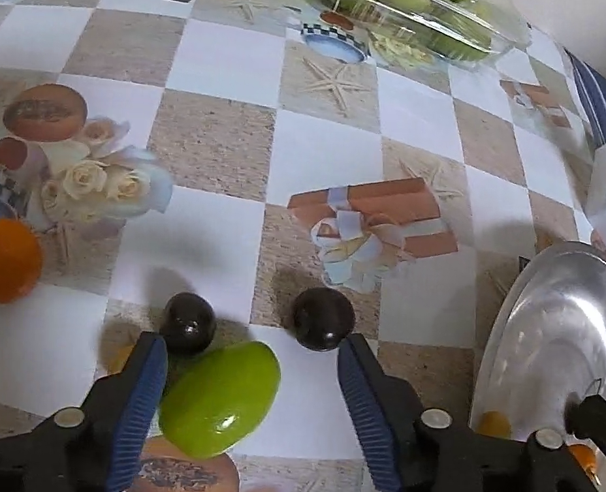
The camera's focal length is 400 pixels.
Please estimate how far the surface at (200, 310) lies from the surface at (554, 339).
Options: 239 mm | 633 mm | 389 mm | 147 mm
Answer: 239 mm
Please report the distance between the lens and the surface at (293, 234).
Options: 316 mm | 204 mm
Answer: 204 mm
What distance is the surface at (200, 310) from the camera at?
Options: 159 mm | 101 mm
Answer: 159 mm
The surface at (540, 162) farther than the surface at (554, 339) by?
Options: 35 mm | 131 mm | 84 mm | 54 mm
Answer: 54 mm
What distance separates the surface at (466, 355) from the camera?
Options: 215 mm | 468 mm
Answer: 215 mm
Measure the straight-line distance from the surface at (466, 355) to the surface at (159, 192).
Options: 192 mm | 91 mm
Answer: 192 mm
